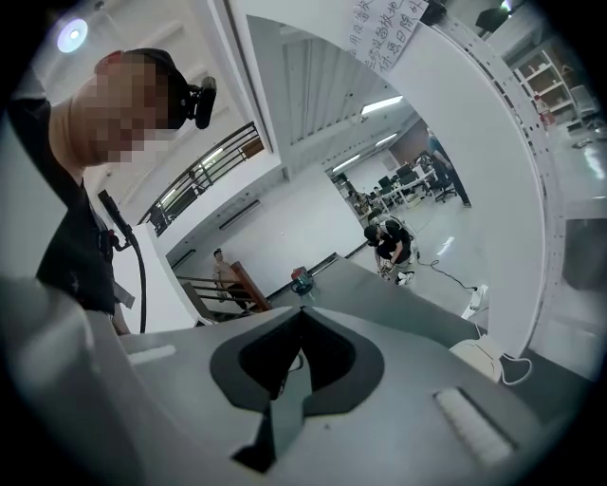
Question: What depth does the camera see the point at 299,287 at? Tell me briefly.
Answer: 2.94 m from the camera.

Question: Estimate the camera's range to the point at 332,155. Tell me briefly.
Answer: It's roughly 4.17 m from the lens.

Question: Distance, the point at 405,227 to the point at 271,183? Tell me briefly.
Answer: About 3.16 m, straight-line.

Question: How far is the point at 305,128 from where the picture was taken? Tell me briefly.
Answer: Depth: 2.32 m.

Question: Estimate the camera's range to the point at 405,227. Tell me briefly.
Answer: About 1.89 m.

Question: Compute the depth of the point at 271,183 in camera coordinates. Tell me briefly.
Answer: Approximately 3.58 m.

